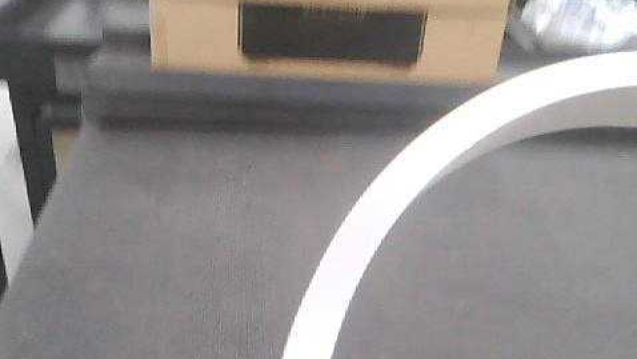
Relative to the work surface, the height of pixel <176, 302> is 0.0 centimeters.
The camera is 40.4 centimeters above the work surface.
